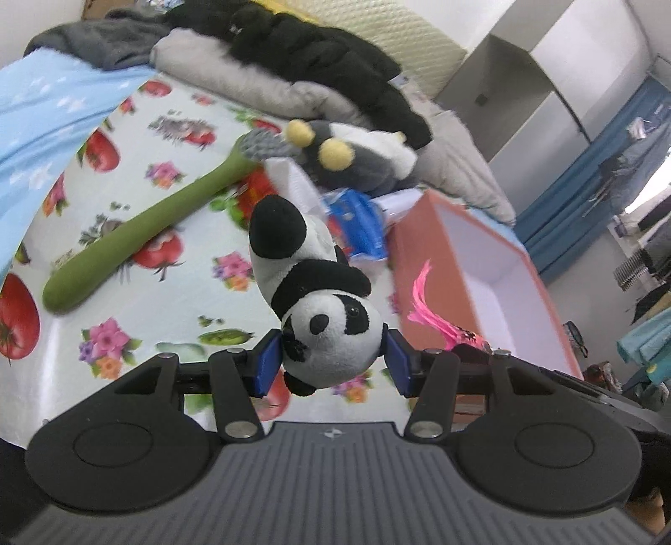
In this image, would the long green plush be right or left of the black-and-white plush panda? left
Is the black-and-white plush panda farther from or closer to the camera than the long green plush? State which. closer
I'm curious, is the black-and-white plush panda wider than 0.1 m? nope
